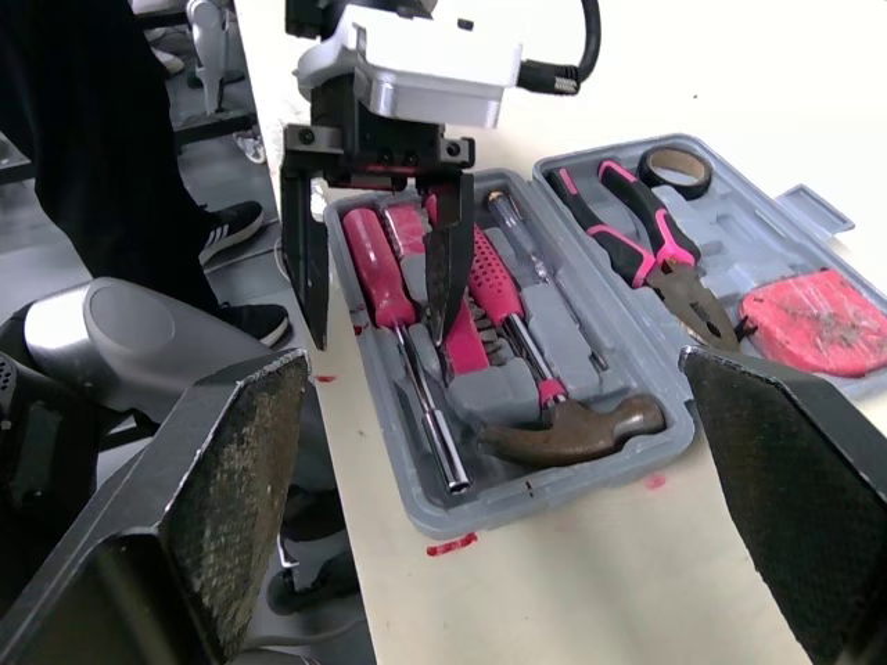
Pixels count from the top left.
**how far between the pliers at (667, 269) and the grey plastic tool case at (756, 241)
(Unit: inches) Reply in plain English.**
That's roughly 2.6 inches.

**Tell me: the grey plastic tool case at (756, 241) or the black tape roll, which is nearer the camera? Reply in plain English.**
The grey plastic tool case, I think.

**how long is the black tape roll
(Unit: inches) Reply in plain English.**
Probably 1.7 inches.

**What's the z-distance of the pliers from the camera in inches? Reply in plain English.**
10.9 inches from the camera.

